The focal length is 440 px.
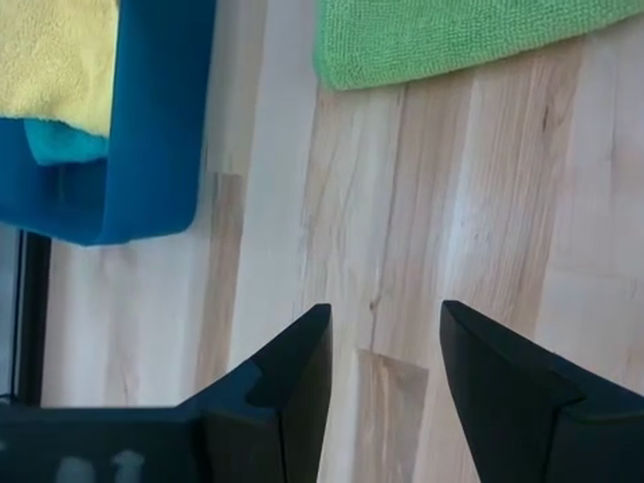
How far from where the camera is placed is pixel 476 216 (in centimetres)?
19.7

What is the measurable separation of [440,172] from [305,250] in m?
0.088

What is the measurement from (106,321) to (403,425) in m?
0.257

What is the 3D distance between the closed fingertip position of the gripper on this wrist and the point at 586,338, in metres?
0.115

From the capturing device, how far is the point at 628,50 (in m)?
0.164

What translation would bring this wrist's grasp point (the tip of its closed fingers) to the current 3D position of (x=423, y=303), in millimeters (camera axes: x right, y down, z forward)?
(34, 10, 103)

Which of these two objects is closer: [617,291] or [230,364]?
[617,291]

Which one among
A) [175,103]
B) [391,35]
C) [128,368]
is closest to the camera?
[391,35]

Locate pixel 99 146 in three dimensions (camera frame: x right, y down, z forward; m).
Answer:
(-0.164, -0.070, 0.329)

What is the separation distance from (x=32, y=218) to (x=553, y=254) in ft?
1.110

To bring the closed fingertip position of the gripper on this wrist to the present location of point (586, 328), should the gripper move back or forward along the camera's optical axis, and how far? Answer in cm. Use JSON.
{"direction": "forward", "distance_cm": 6.4}

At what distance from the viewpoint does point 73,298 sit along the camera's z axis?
0.382 metres

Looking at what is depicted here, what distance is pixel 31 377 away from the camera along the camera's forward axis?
407 millimetres

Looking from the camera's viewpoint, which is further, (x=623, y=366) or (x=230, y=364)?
(x=230, y=364)

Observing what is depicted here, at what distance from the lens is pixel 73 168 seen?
375 millimetres

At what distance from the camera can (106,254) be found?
355mm

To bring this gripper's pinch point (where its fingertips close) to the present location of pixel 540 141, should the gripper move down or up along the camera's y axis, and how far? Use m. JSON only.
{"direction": "up", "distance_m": 0.063}

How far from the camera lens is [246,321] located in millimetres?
274

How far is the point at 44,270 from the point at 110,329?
0.104 metres

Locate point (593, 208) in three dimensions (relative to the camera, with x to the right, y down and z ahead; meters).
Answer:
(0.111, -0.013, 0.171)

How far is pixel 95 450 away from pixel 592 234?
0.616 feet

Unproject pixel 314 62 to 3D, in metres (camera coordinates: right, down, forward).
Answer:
(-0.003, -0.089, 0.217)

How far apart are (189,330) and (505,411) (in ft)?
0.865

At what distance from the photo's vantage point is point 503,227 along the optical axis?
19.0 centimetres

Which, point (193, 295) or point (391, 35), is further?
point (193, 295)

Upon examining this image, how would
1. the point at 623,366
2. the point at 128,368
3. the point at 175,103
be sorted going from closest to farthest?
the point at 623,366 < the point at 175,103 < the point at 128,368

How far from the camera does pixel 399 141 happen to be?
21.8 cm
